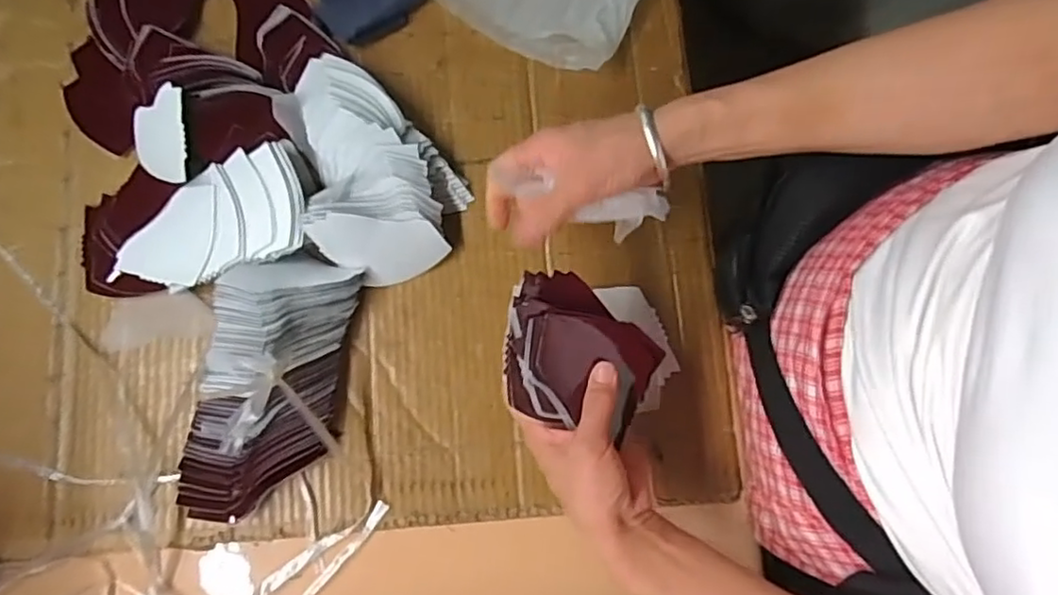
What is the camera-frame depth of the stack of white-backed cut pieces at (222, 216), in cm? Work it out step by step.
Edges: (115, 259), (309, 193)
Real size parallel to the image plane ≈ 15.8 cm
Apparent size = √((309 - 115)² + (259 - 193)²) = 205 px
Focal length ≈ 640 px
Depth = focal length × real size / apparent size = 640 × 15.8 / 205 = 49.3 cm
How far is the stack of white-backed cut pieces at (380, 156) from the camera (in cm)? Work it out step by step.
Edges: (289, 93), (440, 264)
Real size parallel to the image plane ≈ 18.2 cm
Apparent size = √((440 - 289)² + (264 - 93)²) = 228 px
Depth = focal length × real size / apparent size = 640 × 18.2 / 228 = 51.1 cm
